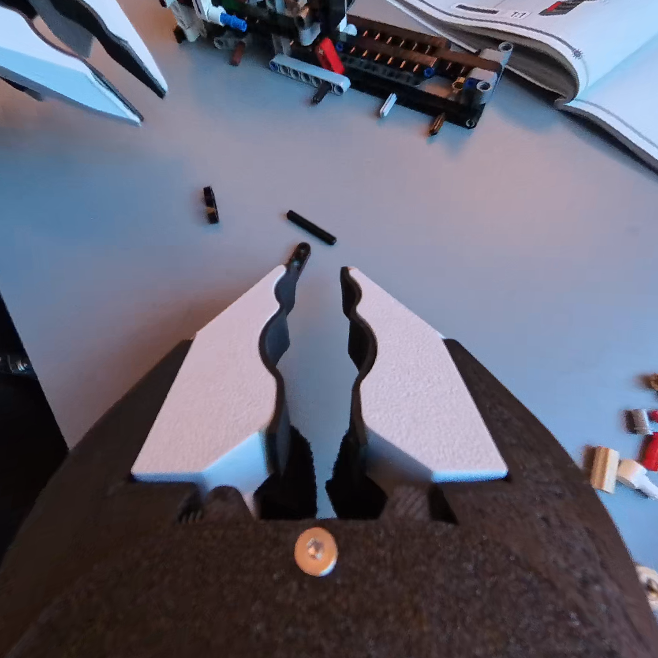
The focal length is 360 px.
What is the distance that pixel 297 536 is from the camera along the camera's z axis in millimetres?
53

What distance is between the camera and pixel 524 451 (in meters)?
0.069

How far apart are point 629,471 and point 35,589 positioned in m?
0.181

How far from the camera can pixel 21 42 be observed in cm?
12.9

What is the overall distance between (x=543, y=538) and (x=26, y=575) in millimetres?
76

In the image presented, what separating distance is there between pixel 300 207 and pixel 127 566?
17.4 cm

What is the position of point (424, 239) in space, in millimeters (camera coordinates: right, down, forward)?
(49, -47, 182)

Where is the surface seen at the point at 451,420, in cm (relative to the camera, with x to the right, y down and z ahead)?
(2.5, 1.8, 7.5)

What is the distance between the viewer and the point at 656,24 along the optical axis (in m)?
0.193

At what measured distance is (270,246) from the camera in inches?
7.31

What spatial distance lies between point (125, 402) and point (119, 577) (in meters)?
0.037

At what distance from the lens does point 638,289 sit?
169mm

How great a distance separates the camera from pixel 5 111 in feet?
0.732

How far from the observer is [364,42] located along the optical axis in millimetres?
196

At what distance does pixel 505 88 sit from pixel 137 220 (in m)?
0.231

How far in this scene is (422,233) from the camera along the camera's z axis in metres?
0.183

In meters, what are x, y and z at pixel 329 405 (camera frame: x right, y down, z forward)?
(0.000, 0.033, 0.162)

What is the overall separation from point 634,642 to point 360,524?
0.036 meters
